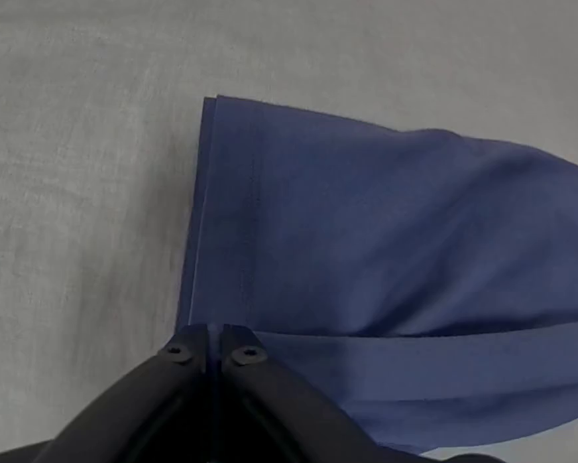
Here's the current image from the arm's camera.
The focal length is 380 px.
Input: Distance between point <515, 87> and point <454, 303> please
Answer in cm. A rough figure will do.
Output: 21 centimetres
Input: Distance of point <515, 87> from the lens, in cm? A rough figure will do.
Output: 26 centimetres
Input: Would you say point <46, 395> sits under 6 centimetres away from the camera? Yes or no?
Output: no
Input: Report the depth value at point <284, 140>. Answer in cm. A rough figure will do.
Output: 16 centimetres
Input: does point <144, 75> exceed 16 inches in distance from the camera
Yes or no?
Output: no
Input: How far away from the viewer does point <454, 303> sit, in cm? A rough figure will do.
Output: 16 centimetres
